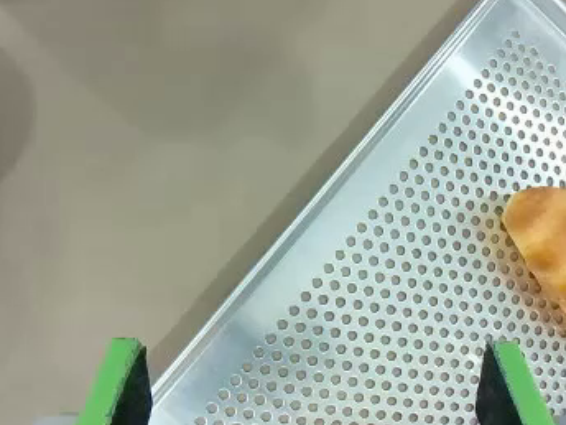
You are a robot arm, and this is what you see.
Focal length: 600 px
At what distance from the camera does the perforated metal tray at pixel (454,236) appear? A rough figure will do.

0.28 m

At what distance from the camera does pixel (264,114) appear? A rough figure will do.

0.27 m

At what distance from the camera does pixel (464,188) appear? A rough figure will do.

0.28 m

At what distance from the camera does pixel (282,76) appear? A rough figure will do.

0.27 m

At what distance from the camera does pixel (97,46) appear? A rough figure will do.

0.26 m

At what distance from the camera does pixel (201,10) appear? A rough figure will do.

0.27 m

